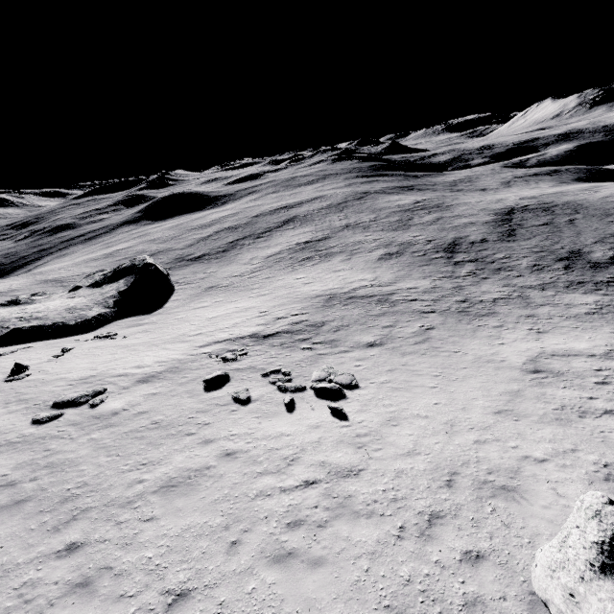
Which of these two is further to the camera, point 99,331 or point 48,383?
point 99,331

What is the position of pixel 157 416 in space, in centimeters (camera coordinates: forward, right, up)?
(1262, -613, -452)

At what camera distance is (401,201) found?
2623 inches

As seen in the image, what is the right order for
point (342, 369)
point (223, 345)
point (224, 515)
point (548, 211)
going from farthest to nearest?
point (548, 211) → point (223, 345) → point (342, 369) → point (224, 515)

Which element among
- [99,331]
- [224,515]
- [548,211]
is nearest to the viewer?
[224,515]

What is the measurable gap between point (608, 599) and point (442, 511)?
11.7ft

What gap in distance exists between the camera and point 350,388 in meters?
14.1

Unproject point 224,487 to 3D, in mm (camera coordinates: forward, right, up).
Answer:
(8789, -2348, -5177)

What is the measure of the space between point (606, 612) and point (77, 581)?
9.62m

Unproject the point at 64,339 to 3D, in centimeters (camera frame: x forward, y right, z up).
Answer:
(2769, -2185, -290)

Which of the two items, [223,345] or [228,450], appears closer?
[228,450]

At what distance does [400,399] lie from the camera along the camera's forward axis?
12.9 meters

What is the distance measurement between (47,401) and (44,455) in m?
4.86

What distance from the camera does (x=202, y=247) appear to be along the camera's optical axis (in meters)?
67.8

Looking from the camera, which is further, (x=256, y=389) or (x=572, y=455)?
(x=256, y=389)

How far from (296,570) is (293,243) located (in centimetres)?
5173

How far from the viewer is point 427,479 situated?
8672 millimetres

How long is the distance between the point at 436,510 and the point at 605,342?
17276 millimetres

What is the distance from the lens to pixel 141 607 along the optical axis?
6098 millimetres

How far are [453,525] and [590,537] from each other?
123 inches

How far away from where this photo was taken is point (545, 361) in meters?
15.8

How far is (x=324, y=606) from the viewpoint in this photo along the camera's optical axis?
590 centimetres

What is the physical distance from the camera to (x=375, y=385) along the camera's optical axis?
14297 millimetres
